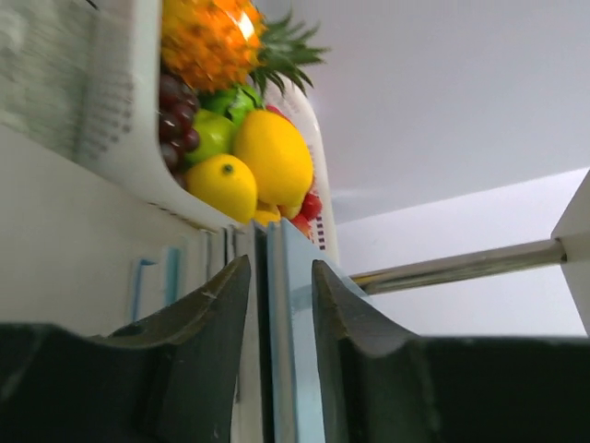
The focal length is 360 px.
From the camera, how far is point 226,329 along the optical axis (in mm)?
106

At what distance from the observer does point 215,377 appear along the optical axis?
3.71 inches

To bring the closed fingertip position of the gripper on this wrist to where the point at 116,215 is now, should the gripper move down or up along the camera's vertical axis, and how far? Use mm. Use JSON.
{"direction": "up", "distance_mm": 22}

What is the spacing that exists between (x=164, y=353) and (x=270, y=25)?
35.8cm

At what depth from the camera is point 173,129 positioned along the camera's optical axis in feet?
0.855

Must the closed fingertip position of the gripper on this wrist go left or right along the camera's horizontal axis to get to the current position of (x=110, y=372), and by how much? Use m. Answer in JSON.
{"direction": "left", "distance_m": 0.018}

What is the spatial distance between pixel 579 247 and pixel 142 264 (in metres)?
0.325

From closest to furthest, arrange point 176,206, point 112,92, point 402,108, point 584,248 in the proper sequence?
point 176,206, point 112,92, point 584,248, point 402,108

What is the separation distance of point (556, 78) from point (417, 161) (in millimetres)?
233

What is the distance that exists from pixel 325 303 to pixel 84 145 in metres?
0.237

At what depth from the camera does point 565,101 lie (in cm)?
51.8

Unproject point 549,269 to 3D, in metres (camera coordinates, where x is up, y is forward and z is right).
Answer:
(-0.086, 0.683, 0.490)

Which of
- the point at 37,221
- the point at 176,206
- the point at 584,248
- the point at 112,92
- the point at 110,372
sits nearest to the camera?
the point at 110,372

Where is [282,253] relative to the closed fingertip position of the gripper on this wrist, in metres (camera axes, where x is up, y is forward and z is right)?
(0.003, 0.037, 0.000)

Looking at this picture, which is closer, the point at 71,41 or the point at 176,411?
the point at 176,411

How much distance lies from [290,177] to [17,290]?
20.8cm

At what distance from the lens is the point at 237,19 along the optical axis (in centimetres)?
28.8

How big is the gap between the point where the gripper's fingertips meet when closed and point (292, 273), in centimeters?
3.8

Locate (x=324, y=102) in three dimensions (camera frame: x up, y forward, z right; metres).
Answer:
(0.170, 0.506, 0.044)

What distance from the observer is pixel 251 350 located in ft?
0.548

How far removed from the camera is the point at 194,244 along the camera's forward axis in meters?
0.208

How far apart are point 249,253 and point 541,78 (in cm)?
49.8

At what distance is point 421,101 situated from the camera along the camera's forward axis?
0.504 metres

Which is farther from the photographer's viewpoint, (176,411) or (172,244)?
(172,244)

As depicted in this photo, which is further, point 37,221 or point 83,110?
point 83,110

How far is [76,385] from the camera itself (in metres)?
0.041

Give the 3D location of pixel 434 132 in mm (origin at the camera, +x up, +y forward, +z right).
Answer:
(147, 578, 227)
